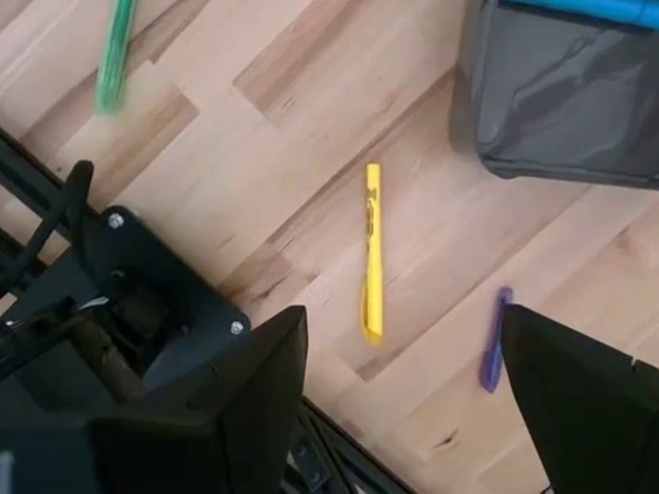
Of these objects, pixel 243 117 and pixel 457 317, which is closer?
pixel 243 117

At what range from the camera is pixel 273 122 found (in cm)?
31.2

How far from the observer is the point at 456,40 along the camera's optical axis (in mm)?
300

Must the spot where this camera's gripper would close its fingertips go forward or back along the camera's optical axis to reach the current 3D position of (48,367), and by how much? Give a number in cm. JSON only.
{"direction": "forward", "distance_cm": 7.9}

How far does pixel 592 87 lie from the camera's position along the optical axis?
30.6 centimetres

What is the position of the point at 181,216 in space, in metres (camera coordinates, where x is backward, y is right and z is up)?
(-0.326, -0.104, 0.022)

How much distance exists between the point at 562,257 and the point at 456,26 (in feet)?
0.62

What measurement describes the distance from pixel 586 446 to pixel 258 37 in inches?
11.85

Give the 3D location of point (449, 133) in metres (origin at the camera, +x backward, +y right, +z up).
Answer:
(-0.314, 0.087, 0.081)

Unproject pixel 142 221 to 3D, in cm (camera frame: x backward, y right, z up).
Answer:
(-30.7, -12.4, 1.7)

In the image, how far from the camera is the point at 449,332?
1.151 feet

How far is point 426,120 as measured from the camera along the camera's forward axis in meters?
0.31

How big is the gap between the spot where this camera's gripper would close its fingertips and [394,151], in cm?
22.8

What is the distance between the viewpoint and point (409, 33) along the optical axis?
29.9cm

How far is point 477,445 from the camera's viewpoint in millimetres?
378

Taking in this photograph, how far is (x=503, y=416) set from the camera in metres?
0.37

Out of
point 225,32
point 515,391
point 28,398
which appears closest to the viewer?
point 515,391

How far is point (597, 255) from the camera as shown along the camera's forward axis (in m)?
0.34

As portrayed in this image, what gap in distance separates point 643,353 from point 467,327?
16.2 centimetres

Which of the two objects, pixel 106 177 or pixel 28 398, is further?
pixel 106 177

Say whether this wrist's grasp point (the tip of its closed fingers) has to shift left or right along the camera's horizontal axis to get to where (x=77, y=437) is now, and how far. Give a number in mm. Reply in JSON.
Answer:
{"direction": "left", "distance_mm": 39}

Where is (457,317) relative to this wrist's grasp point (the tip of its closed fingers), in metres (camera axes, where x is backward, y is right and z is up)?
(-0.239, 0.083, -0.036)

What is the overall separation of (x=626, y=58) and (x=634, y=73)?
0.01 m

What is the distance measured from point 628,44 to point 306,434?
1.199ft

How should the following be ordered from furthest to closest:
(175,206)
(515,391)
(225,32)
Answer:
(175,206), (225,32), (515,391)

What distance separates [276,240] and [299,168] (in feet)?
0.18

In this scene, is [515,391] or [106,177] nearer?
[515,391]
